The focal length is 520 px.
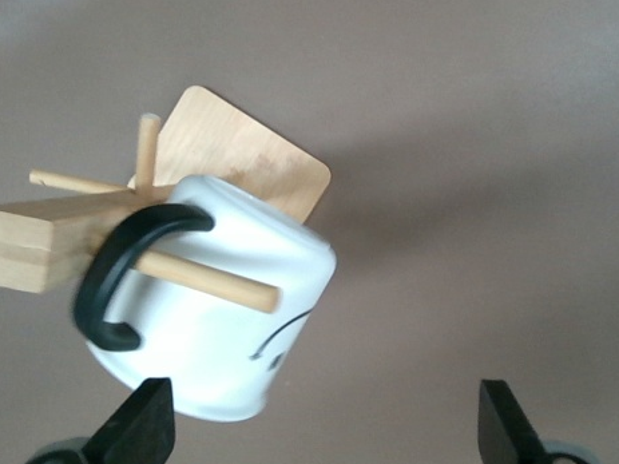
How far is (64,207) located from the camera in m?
0.214

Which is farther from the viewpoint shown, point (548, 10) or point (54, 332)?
point (54, 332)

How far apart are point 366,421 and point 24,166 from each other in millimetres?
423

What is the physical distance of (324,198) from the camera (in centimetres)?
51.3

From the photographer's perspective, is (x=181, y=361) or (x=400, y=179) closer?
(x=181, y=361)

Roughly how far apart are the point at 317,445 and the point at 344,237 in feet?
0.717

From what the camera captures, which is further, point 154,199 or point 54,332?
point 54,332

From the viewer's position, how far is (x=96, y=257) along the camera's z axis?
20.4 cm

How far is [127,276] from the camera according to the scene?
0.204 m

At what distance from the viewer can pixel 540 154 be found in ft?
1.628

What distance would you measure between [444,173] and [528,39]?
15.6 cm

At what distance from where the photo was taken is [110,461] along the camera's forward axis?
4.81 inches

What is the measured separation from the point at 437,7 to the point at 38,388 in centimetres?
54.8

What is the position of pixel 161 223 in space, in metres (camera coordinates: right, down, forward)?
(-0.055, -0.003, 0.200)

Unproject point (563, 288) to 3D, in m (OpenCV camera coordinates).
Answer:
(0.261, 0.058, 0.511)

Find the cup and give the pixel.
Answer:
(217, 298)

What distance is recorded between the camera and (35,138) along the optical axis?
20.54 inches

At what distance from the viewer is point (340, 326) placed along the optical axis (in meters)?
0.528

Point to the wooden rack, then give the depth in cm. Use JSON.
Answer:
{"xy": [68, 234], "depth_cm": 19.9}
